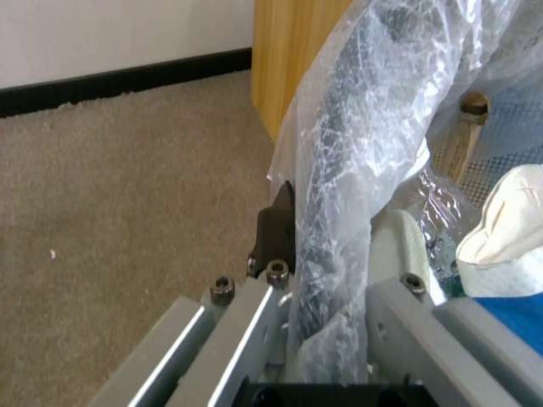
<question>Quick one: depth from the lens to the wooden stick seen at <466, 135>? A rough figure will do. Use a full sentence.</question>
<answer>Along the camera's viewing axis, the wooden stick seen at <466, 135> is 0.19m out.</answer>
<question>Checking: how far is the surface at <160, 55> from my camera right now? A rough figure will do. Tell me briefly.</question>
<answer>The depth of the surface at <160, 55> is 0.70m.</answer>
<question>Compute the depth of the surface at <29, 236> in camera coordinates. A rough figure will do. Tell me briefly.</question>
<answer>From the lens, the surface at <29, 236> is about 0.47m away.</answer>
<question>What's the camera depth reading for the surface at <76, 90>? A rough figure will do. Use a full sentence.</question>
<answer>From where the picture was taken, the surface at <76, 90> is about 0.66m away.</answer>
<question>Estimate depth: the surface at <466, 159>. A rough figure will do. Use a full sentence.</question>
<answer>The surface at <466, 159> has a depth from the camera of 0.20m.</answer>
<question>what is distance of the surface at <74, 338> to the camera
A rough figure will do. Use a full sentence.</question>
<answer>Looking through the camera, the surface at <74, 338> is about 0.39m away.</answer>
